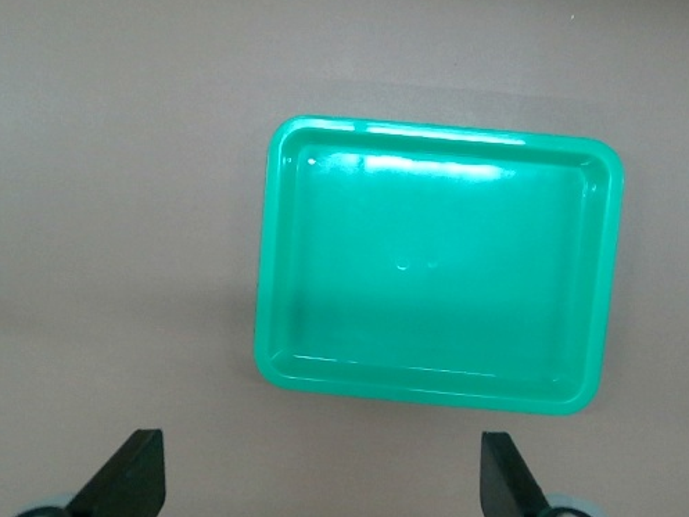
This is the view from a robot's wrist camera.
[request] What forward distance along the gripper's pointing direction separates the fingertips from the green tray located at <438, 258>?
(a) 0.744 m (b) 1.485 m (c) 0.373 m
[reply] (c)
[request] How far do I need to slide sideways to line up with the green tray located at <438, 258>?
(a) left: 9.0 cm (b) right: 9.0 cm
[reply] (b)
